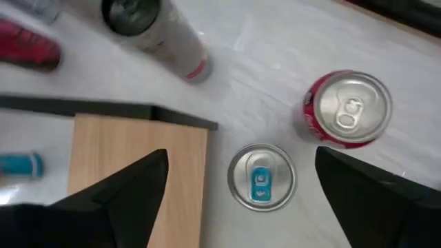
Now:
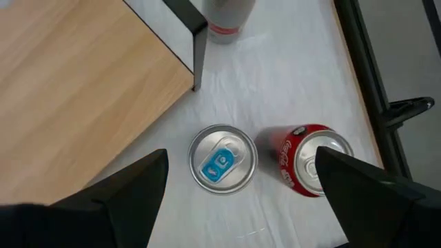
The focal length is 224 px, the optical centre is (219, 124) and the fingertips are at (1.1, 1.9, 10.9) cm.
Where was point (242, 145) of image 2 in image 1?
[266, 153]
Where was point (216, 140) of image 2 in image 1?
[244, 166]
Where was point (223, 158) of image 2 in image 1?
[260, 176]
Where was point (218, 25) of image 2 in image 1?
[188, 72]
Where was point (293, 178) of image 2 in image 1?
[337, 141]
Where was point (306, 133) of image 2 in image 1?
[314, 95]
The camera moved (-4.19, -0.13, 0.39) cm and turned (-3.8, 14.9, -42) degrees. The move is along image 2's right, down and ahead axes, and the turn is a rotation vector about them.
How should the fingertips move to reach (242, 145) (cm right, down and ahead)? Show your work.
Match in image 1: (266, 153)
Lens distortion: small
Without the rotation = (266, 153) rotated by (3.8, -14.9, 42) degrees = (186, 142)
Shift in x = 186 − 242 = -56 px
Pixels from centre = 186 − 219 = -33 px
Depth = (focal length × move right − pixels from centre × move ahead) / shift = (224 × (-4.19) − (-33) × 0.39) / (-56) = (-938.56 − (-12.87)) / (-56) = -925.69 / (-56) = 16.5 cm
Right of the camera = (x − centre x) × depth / focal length = (242 − 219) × 16.5 / 224 = 1.7 cm
Down from the camera = (y − centre y) × depth / focal length = (145 − 124) × 16.5 / 224 = 1.5 cm
Offset = (right, down, depth) − fingertips = (1.7, 1.5, 16.5) − (1.1, 1.9, 10.9) = (0.6, -0.4, 5.6) cm
Between the fingers? no
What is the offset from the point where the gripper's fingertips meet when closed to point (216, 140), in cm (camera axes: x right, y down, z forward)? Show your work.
Match in image 1: (244, 166)
Lens distortion: small
Without the rotation = (244, 166) rotated by (3.8, -14.9, 42) degrees = (161, 138)
Shift in x = 161 − 216 = -55 px
Pixels from centre = 161 − 219 = -58 px
Depth = (focal length × move right − pixels from centre × move ahead) / shift = (224 × (-4.19) − (-58) × 0.39) / (-55) = (-938.56 − (-22.62)) / (-55) = -915.94 / (-55) = 16.7 cm
Right of the camera = (x − centre x) × depth / focal length = (216 − 219) × 16.7 / 224 = -0.2 cm
Down from the camera = (y − centre y) × depth / focal length = (140 − 124) × 16.7 / 224 = 1.2 cm
Offset = (right, down, depth) − fingertips = (-0.2, 1.2, 16.7) − (1.1, 1.9, 10.9) = (-1.3, -0.7, 5.8) cm
Between the fingers? no
